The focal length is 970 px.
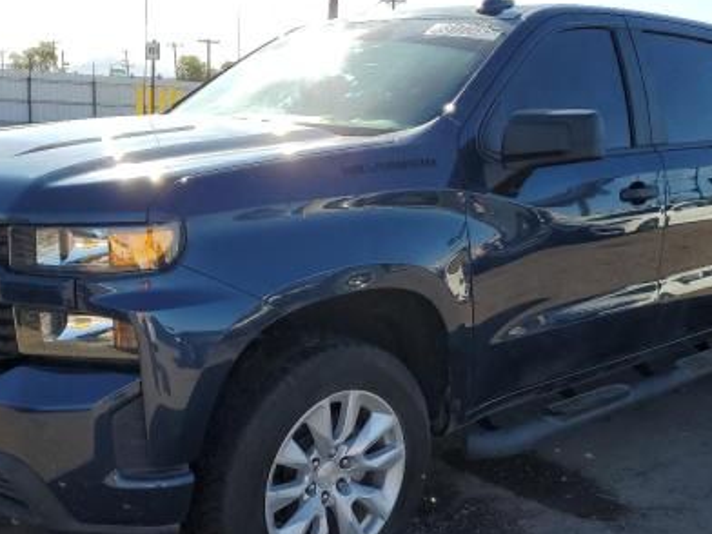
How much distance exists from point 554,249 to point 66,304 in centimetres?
181

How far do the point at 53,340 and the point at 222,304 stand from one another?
1.46 feet

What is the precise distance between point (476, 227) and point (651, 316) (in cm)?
133

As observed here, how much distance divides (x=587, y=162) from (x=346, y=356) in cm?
139

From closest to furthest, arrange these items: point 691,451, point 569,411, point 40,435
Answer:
1. point 40,435
2. point 569,411
3. point 691,451

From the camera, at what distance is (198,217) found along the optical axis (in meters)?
2.57

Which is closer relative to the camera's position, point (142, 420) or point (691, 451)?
point (142, 420)

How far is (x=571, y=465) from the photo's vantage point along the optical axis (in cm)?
429

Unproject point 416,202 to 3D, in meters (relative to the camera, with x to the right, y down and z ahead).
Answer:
(0.19, -0.20, 3.06)

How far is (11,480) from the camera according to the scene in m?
2.57

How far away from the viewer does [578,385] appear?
399 centimetres

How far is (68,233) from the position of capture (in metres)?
2.51

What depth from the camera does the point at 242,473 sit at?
2.69m

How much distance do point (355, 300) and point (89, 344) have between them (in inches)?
33.6

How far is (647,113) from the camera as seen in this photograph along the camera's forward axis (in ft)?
13.6

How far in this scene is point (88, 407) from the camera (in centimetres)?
247

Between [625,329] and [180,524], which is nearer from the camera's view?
[180,524]

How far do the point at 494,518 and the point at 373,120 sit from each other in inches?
62.8

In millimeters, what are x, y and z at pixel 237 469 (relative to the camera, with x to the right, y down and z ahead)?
(-331, 563, 2677)

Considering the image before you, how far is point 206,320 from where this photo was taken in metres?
2.54

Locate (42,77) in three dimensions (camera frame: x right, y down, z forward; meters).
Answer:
(-12.30, -7.44, 38.42)

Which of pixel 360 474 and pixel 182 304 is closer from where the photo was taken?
pixel 182 304

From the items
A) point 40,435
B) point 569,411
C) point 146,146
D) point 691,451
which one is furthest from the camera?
point 691,451
